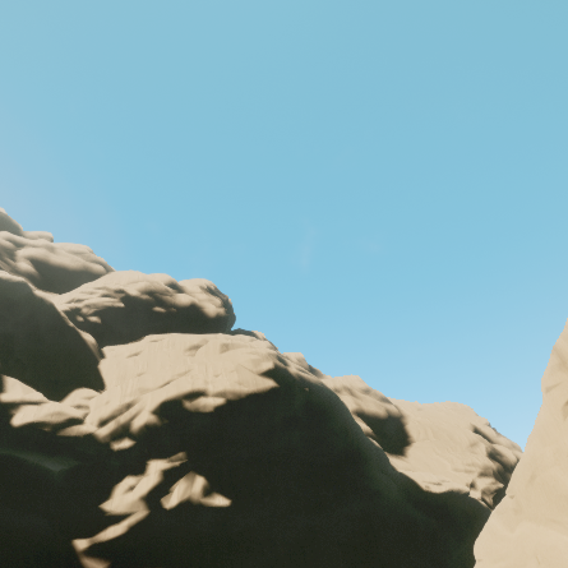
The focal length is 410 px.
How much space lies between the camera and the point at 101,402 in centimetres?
4028

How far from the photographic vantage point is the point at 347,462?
49.1m

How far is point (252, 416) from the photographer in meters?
43.4

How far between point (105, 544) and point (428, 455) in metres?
60.0

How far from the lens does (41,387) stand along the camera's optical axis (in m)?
43.6

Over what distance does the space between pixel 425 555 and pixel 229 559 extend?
28.9m

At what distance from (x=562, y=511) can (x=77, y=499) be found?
34643 millimetres

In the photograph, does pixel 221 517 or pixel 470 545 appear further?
pixel 470 545

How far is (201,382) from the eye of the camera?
140 ft

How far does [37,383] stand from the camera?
1731 inches

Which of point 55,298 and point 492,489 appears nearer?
point 55,298

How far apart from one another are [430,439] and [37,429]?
69.0 metres

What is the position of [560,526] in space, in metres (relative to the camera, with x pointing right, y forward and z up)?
(10.16, 16.45, -9.05)

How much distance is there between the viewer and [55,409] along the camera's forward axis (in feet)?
123

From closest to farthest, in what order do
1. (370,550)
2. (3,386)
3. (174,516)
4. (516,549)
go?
(516,549)
(174,516)
(3,386)
(370,550)

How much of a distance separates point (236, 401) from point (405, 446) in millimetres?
51540

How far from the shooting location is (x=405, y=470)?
6889 centimetres

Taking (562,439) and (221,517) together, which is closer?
(562,439)

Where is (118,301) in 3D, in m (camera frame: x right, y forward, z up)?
(-25.79, 60.47, -2.86)

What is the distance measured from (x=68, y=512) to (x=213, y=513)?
12.3 m

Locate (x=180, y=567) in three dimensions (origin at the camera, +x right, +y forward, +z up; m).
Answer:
(-8.58, 32.63, -23.10)

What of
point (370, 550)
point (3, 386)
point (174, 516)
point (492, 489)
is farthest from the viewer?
point (492, 489)

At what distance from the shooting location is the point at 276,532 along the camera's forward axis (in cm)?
3911
